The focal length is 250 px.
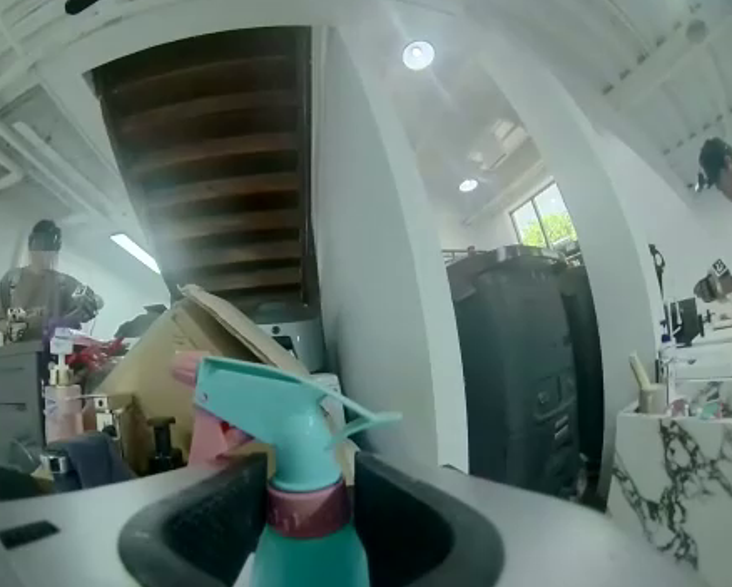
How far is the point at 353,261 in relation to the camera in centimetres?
121.2

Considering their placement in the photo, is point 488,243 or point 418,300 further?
point 488,243

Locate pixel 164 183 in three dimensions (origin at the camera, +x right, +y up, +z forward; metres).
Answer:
(-1.315, 0.819, 1.344)

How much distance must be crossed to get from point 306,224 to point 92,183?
1.848m

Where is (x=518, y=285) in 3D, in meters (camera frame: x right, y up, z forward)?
(0.514, 0.039, 0.825)

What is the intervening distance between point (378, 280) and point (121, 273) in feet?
10.863

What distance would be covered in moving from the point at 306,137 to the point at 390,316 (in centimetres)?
133.5

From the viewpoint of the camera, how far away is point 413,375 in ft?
2.238

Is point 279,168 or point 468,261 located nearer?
point 468,261

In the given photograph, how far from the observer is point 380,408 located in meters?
0.925

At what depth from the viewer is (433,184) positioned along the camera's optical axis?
19.599 feet

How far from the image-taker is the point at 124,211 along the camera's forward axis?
169.8cm

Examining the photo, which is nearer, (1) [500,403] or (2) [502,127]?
(1) [500,403]

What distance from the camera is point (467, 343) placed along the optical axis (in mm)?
814

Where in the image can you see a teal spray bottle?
(301,571)

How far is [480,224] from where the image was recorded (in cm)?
687.0

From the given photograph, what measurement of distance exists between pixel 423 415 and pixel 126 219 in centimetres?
293.2

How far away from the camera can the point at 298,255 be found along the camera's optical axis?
6.490ft
